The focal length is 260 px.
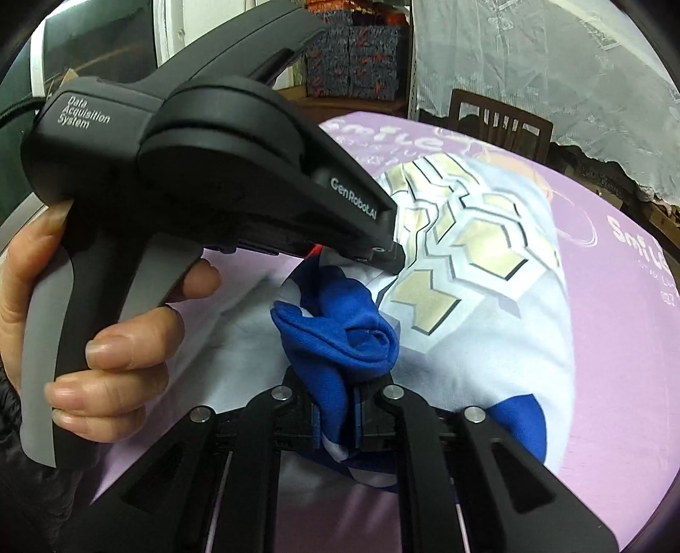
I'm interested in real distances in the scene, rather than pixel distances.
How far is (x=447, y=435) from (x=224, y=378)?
10.7cm

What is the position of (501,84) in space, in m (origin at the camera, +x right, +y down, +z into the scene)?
(0.542, -0.641, 0.554)

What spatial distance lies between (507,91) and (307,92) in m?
0.968

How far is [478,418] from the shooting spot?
0.064 m

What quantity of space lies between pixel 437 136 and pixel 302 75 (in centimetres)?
109.7

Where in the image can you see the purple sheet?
(616,362)

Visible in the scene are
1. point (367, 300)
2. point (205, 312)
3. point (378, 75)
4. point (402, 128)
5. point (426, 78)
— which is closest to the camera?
point (367, 300)

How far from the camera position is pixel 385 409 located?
76mm

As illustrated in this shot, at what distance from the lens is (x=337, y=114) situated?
0.978m

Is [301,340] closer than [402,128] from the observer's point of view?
Yes

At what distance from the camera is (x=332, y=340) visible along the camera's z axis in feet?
0.268

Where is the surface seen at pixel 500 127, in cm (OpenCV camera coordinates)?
(52.3, -48.7, 61.7)

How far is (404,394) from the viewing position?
0.079m

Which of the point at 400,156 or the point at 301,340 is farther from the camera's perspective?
the point at 400,156

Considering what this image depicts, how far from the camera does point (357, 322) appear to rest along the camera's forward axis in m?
0.092

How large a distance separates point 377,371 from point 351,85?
4.245 feet

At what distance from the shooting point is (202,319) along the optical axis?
0.145 meters

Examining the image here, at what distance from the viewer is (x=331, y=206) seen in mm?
65

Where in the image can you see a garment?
(344, 332)
